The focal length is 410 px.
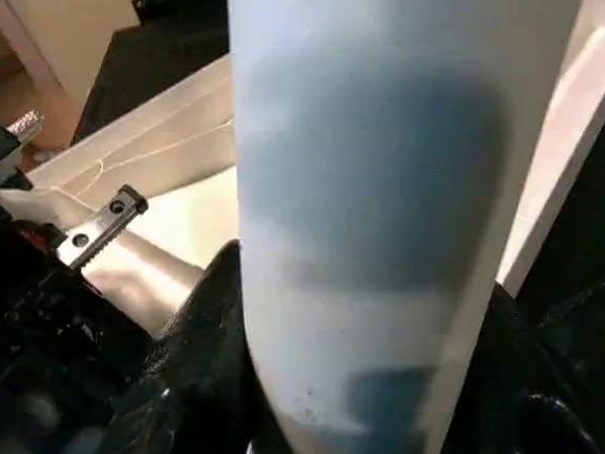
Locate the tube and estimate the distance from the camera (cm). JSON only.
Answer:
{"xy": [384, 238], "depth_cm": 4.9}

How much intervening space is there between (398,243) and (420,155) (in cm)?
1.1

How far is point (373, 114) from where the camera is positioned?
0.04 meters

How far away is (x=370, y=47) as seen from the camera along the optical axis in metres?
0.04

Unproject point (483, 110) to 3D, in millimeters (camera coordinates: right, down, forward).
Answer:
(19, -12, 43)

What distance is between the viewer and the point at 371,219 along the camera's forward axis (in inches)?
1.87

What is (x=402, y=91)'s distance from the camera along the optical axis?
0.135 feet

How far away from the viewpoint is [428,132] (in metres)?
0.04

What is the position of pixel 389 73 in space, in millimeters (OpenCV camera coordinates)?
(9, -15, 40)

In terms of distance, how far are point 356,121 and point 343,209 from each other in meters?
0.01

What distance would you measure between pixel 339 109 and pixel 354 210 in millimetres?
12

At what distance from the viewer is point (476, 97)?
4.2 cm

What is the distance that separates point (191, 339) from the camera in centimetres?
6.4

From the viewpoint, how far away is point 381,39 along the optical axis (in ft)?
0.13
